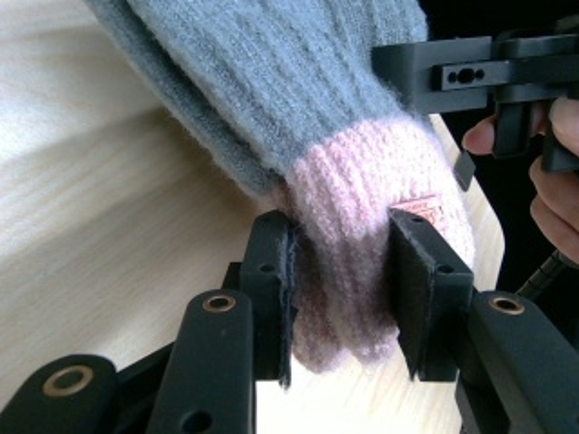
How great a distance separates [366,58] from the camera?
127 mm

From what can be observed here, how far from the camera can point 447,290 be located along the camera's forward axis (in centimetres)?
7.0

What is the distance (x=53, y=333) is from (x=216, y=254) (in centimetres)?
5.9

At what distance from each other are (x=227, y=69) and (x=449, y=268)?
0.062 meters

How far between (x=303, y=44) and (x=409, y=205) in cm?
4.9

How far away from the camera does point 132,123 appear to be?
146mm

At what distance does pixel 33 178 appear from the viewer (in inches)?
4.72

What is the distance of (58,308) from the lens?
114 mm

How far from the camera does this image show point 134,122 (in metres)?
0.147

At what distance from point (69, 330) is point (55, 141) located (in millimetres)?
59

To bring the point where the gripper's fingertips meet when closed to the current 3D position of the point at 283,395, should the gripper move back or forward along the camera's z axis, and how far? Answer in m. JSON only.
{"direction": "forward", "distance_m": 0.040}

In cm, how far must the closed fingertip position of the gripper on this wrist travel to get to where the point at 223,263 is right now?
5.8

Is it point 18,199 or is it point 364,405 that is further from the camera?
point 364,405

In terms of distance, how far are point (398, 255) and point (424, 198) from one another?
24 mm

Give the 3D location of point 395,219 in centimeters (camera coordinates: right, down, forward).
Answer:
(2.5, 0.1, 9.3)

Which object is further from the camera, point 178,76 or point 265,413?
point 265,413

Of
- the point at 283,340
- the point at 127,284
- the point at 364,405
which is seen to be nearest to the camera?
the point at 283,340

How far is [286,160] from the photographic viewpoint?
0.090 m

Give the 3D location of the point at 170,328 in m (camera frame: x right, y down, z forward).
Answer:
(-0.040, 0.037, 0.133)

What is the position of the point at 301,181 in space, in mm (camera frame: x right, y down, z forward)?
(3, -8, 90)

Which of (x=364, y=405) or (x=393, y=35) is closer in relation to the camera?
(x=393, y=35)

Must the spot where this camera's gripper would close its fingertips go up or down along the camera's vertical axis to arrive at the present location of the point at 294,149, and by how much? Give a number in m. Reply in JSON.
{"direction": "up", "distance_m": 0.023}

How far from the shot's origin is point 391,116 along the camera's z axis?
106mm

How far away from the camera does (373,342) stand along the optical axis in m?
0.092

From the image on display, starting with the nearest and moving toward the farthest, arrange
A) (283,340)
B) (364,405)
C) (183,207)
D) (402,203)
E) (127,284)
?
(283,340)
(402,203)
(127,284)
(183,207)
(364,405)

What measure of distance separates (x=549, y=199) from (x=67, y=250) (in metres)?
0.196

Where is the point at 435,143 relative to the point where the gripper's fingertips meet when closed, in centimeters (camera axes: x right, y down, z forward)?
(3.1, -3.0, 0.6)
